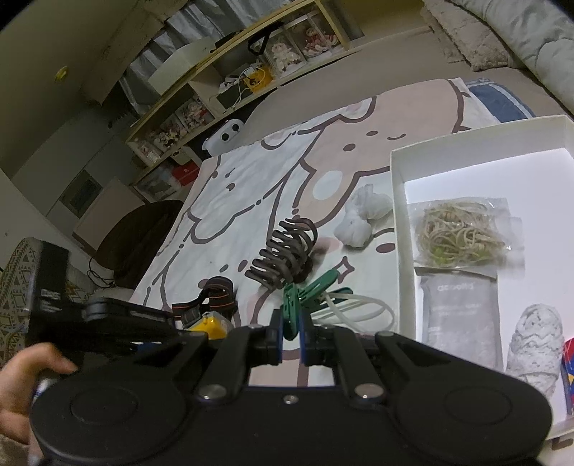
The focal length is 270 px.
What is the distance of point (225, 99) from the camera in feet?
3.797

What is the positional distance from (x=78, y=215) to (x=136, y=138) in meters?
0.986

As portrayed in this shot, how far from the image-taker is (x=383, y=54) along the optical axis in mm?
685

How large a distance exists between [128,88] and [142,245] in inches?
48.56

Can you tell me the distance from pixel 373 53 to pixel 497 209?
81.7cm

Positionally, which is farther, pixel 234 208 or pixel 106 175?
pixel 106 175

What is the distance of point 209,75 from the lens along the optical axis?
1.116 m

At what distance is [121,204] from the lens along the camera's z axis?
1579 millimetres

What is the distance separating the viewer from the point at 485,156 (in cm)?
25.7

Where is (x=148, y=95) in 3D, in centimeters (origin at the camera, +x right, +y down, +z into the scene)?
(-98.5, -104.3, 140.5)

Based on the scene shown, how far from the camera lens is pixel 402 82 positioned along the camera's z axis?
0.529 metres

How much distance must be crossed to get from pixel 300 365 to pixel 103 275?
5.551 feet

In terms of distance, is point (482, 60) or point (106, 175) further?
point (106, 175)

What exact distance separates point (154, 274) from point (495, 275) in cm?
57.2

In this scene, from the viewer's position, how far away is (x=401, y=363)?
0.213 feet

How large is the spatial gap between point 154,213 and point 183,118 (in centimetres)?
62.5

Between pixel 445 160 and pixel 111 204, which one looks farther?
pixel 111 204

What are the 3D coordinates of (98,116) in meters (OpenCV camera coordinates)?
(-1.893, -1.288, 1.844)

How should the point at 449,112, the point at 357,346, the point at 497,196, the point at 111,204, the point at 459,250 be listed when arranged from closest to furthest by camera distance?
the point at 357,346
the point at 459,250
the point at 497,196
the point at 449,112
the point at 111,204

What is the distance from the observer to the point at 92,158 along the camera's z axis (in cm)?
184.1

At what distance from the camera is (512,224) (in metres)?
0.204

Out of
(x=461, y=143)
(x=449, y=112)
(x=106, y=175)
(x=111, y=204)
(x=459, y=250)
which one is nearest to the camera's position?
(x=459, y=250)

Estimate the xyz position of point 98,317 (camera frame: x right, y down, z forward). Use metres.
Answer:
(-0.144, 0.051, 0.154)
